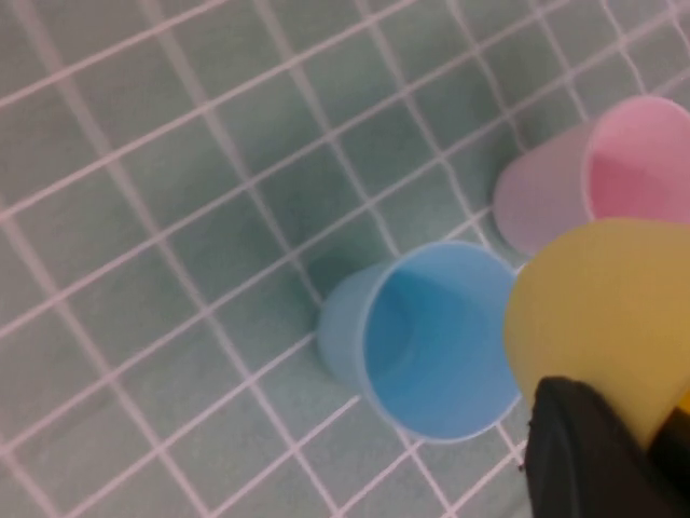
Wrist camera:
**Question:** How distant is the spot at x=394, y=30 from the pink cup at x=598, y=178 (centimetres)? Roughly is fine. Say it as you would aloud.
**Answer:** Thirteen centimetres

